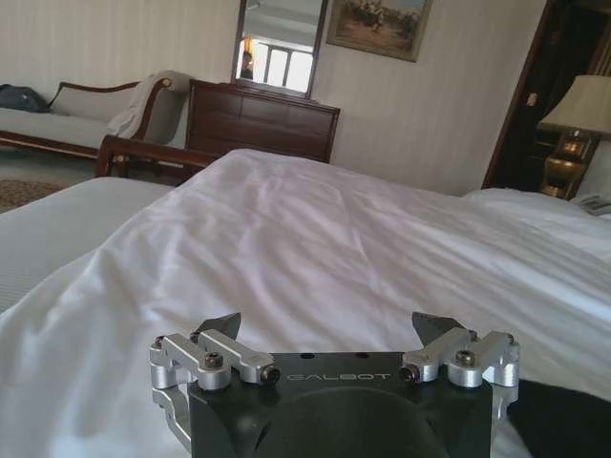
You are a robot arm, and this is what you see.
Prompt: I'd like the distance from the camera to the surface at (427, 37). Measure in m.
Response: 3.22 m

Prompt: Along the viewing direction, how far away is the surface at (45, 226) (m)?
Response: 0.92 m

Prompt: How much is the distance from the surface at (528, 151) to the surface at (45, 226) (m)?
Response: 3.72 m

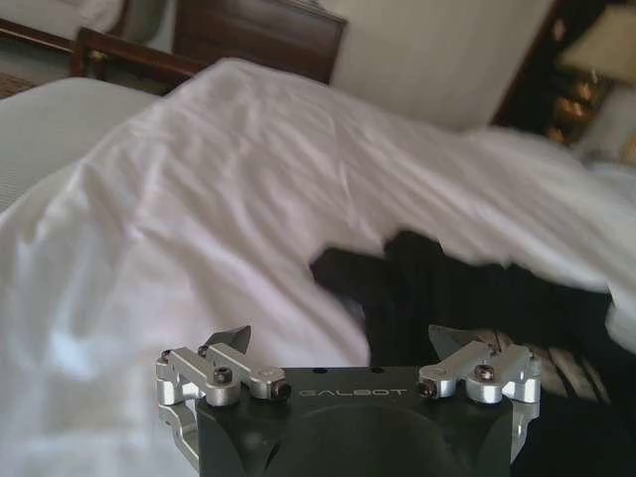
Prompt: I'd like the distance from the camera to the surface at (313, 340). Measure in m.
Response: 0.37 m

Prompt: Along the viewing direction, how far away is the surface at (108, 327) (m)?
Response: 0.32 m

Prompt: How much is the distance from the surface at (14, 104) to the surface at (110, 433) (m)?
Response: 1.12 m

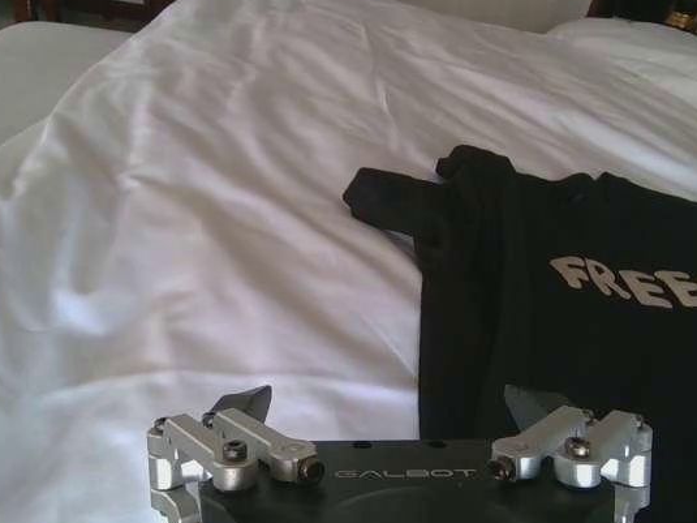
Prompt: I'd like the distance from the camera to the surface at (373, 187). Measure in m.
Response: 0.47 m

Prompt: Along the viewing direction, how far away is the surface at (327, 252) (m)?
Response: 0.42 m

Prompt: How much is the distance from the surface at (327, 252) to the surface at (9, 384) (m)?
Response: 0.23 m

